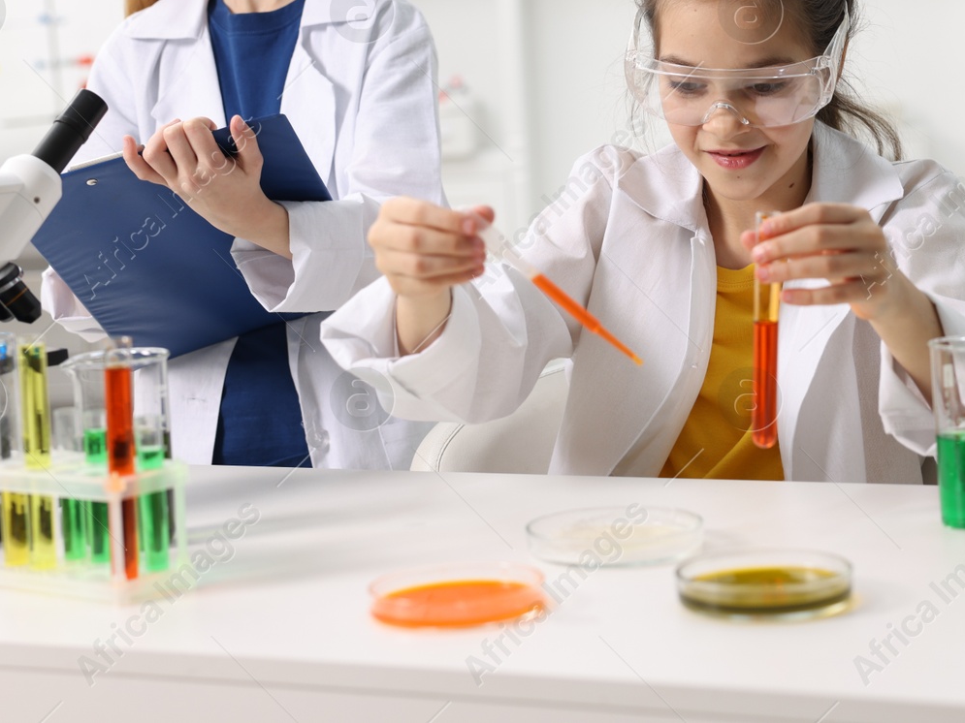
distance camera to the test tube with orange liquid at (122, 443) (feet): 4.5
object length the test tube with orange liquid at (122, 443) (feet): 0.5
